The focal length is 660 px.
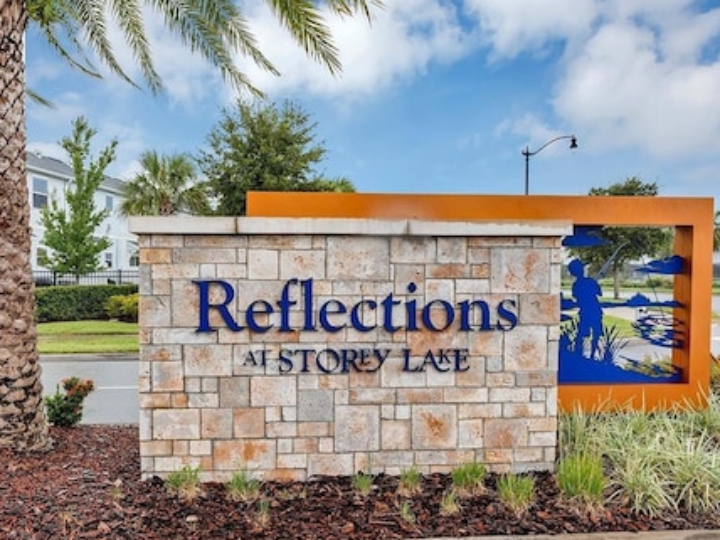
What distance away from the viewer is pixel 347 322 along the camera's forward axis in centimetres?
518

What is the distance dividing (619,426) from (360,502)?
268 cm

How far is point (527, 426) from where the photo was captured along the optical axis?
541 cm

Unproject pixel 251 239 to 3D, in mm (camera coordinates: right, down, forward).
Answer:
(-841, -232, 5025)

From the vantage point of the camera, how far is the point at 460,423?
530cm

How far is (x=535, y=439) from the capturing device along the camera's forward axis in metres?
5.41

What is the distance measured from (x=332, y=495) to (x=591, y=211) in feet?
13.2

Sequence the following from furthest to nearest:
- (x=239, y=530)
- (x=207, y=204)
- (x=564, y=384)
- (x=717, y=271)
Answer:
1. (x=717, y=271)
2. (x=207, y=204)
3. (x=564, y=384)
4. (x=239, y=530)

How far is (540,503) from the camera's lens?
467cm

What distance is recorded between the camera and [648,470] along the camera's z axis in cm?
483

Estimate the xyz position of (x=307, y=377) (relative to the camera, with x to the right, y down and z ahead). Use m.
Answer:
(-0.42, 0.84, 5.09)

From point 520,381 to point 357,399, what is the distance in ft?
4.41

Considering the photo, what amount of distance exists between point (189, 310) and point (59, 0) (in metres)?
5.24

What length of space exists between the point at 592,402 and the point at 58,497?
509cm

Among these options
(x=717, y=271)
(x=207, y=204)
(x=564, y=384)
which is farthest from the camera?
(x=717, y=271)

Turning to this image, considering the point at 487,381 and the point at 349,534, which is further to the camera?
the point at 487,381

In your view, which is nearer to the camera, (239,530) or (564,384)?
(239,530)

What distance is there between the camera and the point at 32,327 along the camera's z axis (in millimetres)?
5475

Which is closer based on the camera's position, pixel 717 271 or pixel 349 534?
pixel 349 534

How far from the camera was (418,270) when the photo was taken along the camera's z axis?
209 inches

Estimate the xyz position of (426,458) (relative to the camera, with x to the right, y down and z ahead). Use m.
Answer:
(0.52, 1.49, 5.21)

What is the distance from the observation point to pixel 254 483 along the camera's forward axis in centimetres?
465

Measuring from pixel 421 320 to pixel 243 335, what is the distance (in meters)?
1.43
